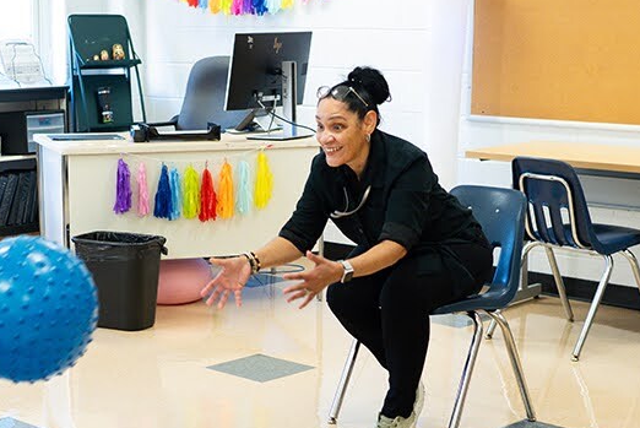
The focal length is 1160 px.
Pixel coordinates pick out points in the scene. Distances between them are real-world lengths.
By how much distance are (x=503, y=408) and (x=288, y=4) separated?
10.9 ft

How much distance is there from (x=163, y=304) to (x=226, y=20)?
2.21 meters

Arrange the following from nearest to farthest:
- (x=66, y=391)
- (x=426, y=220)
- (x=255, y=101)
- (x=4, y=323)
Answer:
(x=4, y=323), (x=426, y=220), (x=66, y=391), (x=255, y=101)

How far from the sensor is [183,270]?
543cm

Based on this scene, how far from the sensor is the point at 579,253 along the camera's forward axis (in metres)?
5.57

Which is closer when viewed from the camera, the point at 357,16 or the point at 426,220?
the point at 426,220

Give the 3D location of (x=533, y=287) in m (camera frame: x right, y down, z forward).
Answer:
(1.02, 0.35, 5.55)

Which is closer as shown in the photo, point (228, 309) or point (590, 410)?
point (590, 410)

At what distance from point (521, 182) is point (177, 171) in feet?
5.01

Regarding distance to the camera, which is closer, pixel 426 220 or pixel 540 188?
pixel 426 220

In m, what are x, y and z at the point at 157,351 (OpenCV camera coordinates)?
(-0.64, 0.54, 4.57)

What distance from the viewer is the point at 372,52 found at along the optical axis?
6.23 metres

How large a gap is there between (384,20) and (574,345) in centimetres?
221

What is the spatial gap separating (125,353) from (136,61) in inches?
110

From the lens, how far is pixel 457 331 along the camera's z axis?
16.2 feet

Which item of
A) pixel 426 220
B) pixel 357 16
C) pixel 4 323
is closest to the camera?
pixel 4 323

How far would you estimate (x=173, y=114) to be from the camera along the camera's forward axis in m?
7.29

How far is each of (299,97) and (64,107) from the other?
74.3 inches

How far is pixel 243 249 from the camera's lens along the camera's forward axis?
17.8 feet

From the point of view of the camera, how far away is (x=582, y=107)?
5.45 metres

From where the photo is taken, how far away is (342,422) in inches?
146

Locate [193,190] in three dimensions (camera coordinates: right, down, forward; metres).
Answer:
(-0.57, -0.10, 5.22)

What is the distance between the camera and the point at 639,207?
5366 millimetres
